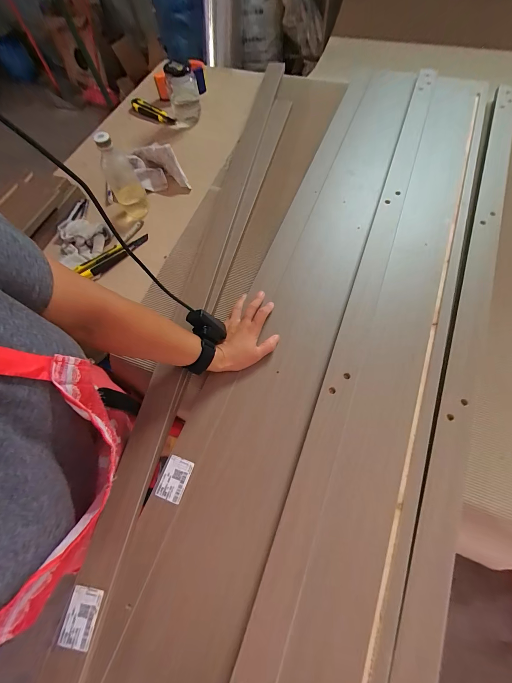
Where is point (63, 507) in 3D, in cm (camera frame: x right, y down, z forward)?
(-16.7, 14.3, 23.9)

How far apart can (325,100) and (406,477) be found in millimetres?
1042

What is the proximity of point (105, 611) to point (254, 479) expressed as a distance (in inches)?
9.88

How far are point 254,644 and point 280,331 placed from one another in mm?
431

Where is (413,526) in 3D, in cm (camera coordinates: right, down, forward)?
(22.5, 26.3, 39.3)

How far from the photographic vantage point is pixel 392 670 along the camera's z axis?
1.090 ft

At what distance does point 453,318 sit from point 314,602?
51.5 centimetres

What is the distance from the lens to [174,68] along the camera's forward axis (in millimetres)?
662

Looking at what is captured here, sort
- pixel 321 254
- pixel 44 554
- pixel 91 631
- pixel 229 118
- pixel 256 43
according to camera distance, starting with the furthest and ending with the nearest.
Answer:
pixel 256 43, pixel 229 118, pixel 321 254, pixel 91 631, pixel 44 554

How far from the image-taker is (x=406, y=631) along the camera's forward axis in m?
0.34

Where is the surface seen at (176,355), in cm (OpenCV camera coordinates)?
(-11.2, 2.0, 38.6)

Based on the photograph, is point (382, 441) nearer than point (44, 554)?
No

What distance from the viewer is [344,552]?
38.6cm

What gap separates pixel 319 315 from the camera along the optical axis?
517 mm

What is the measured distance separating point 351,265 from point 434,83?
61.1 cm

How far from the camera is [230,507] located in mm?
424

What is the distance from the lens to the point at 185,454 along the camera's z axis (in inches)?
17.58

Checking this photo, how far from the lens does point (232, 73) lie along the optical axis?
30.44 inches

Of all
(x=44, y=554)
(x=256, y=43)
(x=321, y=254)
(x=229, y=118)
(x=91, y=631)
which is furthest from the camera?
(x=256, y=43)

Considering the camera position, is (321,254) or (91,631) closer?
(91,631)

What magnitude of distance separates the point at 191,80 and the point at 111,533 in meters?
0.97

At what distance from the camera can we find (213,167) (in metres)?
0.86

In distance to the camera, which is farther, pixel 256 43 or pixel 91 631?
pixel 256 43
